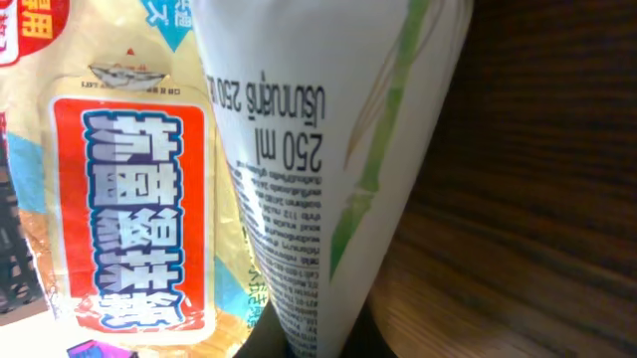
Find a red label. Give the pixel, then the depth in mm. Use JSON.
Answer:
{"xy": [130, 200], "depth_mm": 103}

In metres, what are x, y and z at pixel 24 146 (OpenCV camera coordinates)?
(-0.087, -0.009, 0.095)

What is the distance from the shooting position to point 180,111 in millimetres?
100

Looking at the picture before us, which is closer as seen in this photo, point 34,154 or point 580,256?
point 580,256

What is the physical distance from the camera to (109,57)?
93 millimetres

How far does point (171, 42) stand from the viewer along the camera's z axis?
96 mm

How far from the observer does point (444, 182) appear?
0.08 metres

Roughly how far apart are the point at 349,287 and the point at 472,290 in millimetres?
38

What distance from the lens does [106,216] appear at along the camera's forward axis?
0.335 ft

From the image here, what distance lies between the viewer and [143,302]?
111mm

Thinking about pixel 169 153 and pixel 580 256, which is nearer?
pixel 580 256

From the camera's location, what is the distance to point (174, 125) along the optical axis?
0.331 feet

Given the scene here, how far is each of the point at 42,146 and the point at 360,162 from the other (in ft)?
0.32

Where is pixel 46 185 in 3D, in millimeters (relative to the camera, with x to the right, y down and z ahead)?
(-83, 2, 98)

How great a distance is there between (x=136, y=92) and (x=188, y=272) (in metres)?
0.06

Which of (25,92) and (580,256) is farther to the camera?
(25,92)

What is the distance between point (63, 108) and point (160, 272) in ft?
0.19

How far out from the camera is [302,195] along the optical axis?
2.20 inches
